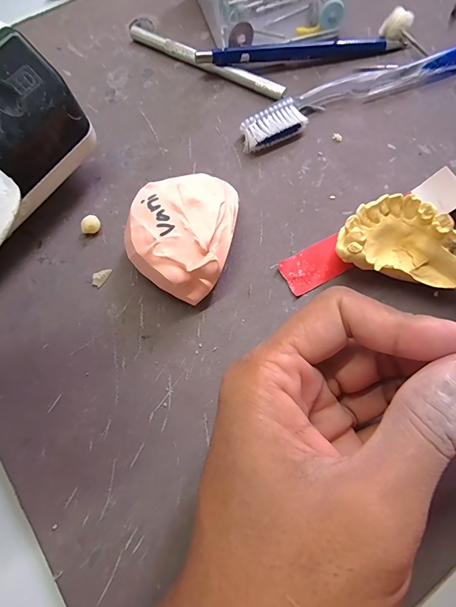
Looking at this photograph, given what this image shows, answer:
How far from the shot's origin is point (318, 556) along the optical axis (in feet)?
0.26

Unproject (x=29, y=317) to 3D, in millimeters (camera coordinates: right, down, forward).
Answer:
(-99, 7, 174)

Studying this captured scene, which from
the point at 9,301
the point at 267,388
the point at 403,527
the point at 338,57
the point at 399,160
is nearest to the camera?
the point at 403,527

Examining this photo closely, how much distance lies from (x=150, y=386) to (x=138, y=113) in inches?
6.60

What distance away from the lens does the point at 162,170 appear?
0.20 metres

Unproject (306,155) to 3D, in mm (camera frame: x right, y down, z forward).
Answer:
(46, -86, 202)

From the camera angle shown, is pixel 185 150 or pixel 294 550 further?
pixel 185 150

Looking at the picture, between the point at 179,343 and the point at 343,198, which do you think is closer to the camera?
the point at 179,343

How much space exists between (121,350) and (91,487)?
0.196 feet

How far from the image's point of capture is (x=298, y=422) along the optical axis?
105 millimetres

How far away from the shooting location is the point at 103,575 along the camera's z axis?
5.41 inches

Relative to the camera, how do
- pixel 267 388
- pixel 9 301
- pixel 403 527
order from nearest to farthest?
pixel 403 527 → pixel 267 388 → pixel 9 301

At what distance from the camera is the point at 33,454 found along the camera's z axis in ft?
0.50

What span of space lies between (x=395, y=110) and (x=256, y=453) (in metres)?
0.22

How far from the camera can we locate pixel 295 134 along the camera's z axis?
0.21 m

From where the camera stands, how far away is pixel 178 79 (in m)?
0.23

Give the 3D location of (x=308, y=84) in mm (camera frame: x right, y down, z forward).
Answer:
(51, -138, 219)

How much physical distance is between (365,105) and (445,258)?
0.12 m

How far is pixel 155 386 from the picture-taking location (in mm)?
162

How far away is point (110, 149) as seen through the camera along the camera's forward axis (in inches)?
8.17

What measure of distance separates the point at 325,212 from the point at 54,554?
0.20 meters

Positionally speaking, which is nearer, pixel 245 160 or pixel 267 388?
pixel 267 388

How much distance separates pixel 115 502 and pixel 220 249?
0.12m
